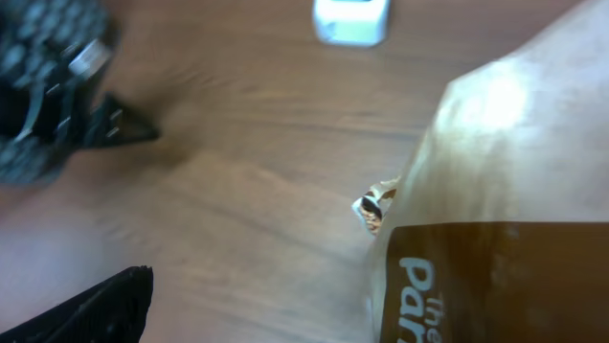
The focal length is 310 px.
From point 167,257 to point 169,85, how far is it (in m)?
0.289

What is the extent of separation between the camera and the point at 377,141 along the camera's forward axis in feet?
1.360

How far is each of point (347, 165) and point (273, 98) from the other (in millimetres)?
156

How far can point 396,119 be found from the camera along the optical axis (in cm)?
41.3

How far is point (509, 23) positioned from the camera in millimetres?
396

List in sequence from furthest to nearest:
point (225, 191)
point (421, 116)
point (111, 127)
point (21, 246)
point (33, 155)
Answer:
point (21, 246) > point (33, 155) > point (225, 191) > point (421, 116) > point (111, 127)

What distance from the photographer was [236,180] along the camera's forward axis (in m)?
0.462

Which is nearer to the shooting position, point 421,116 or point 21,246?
point 421,116

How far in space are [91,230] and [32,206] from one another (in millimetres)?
161

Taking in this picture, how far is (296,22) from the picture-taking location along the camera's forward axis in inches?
19.20

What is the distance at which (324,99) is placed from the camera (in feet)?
1.470

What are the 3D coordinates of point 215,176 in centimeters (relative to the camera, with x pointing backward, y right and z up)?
(-47.4, -13.5, -0.8)

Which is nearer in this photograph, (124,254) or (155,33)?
(124,254)

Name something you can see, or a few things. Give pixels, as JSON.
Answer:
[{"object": "tan paper bag", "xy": [505, 163]}]

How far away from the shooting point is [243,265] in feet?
1.423

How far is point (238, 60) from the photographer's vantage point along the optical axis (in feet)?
1.655

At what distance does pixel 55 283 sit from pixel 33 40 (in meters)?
0.393

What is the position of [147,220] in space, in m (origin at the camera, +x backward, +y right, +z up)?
(-0.495, -0.251, -0.079)
